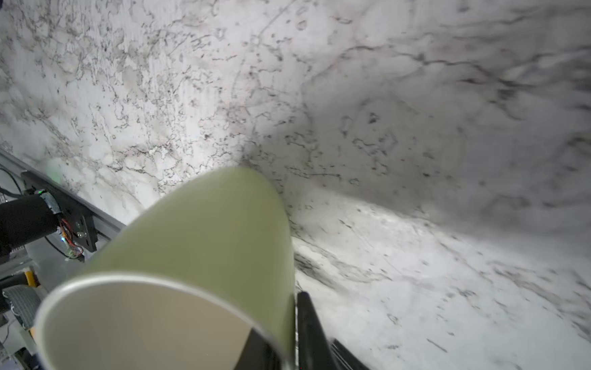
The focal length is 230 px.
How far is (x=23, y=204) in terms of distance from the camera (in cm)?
31.5

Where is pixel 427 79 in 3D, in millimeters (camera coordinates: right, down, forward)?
(62, -46, 108)

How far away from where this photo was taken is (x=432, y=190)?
0.400ft

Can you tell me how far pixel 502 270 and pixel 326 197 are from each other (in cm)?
9.5

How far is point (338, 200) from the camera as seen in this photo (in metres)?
0.146

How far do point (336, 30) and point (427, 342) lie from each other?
182 millimetres

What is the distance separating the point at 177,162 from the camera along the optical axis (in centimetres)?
20.1

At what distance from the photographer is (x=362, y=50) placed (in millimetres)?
116

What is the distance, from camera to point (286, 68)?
135mm

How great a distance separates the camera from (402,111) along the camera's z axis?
11.7 cm

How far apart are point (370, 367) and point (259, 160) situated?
167 mm

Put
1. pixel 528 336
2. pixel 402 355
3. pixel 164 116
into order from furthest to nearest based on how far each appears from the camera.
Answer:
pixel 164 116
pixel 402 355
pixel 528 336

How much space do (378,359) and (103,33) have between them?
341 mm

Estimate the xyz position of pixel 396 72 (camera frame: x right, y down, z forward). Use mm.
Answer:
(50, -52, 112)

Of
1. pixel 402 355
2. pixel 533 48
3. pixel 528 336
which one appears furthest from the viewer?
pixel 402 355

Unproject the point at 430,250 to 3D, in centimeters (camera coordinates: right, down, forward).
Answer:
(7.6, 3.4, 13.1)

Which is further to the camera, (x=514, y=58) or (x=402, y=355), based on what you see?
(x=402, y=355)

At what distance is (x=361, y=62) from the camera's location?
0.117 meters

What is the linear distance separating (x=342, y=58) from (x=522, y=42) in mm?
71

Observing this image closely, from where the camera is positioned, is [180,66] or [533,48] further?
[180,66]

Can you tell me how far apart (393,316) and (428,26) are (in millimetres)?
156

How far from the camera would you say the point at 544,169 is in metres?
0.101

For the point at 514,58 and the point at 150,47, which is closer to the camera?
the point at 514,58
